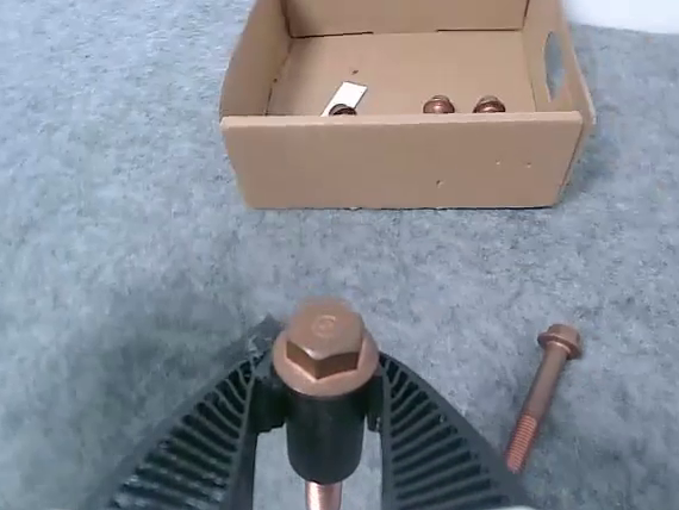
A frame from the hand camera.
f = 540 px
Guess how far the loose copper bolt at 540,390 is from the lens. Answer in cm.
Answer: ~24.2 cm
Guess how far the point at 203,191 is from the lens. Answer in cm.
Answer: ~33.5 cm
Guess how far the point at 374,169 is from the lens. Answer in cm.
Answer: ~29.2 cm
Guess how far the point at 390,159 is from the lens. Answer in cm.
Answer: ~28.4 cm
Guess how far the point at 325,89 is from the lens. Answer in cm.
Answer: ~37.9 cm
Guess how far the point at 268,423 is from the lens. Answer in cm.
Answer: ~11.5 cm
